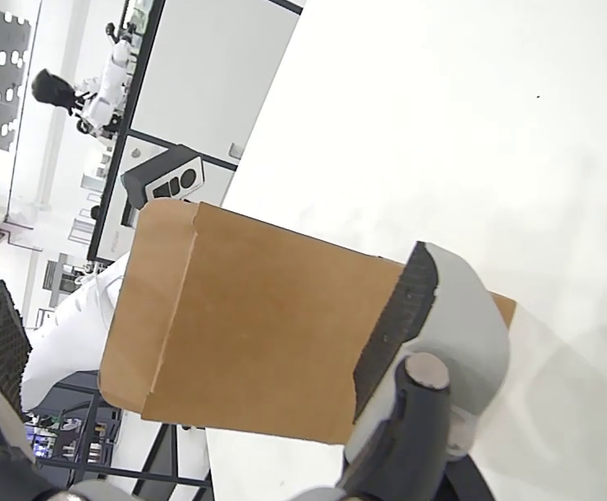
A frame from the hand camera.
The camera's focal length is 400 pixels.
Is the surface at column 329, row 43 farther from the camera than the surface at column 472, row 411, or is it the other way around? Of the surface at column 329, row 43 and the surface at column 472, row 411, the one with the larger depth is the surface at column 329, row 43.
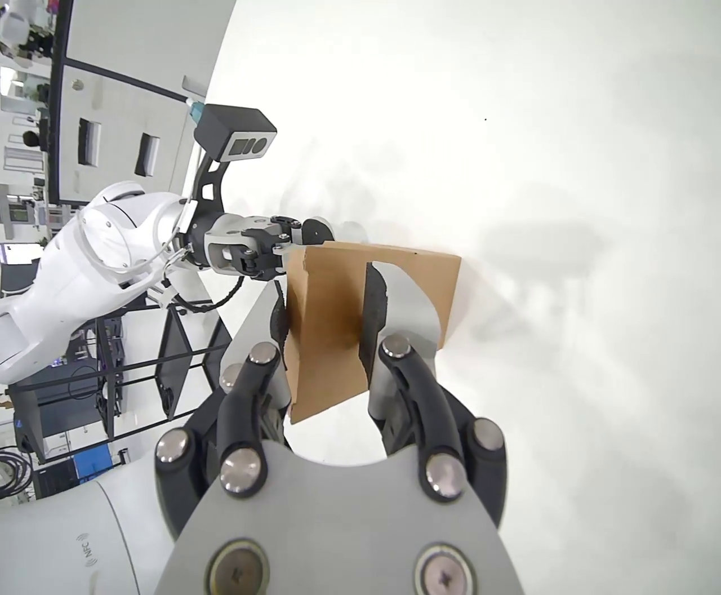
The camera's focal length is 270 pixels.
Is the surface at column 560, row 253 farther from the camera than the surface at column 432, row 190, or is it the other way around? Of the surface at column 560, row 253 and the surface at column 432, row 190, the one with the larger depth is the surface at column 432, row 190.
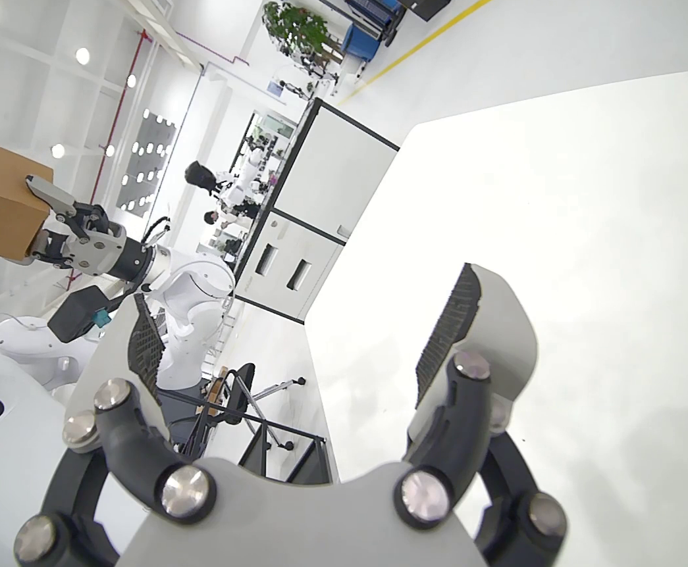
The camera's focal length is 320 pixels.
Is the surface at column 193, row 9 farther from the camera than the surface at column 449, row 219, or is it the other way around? Of the surface at column 193, row 9 and the surface at column 449, row 219, the one with the larger depth is the surface at column 193, row 9.
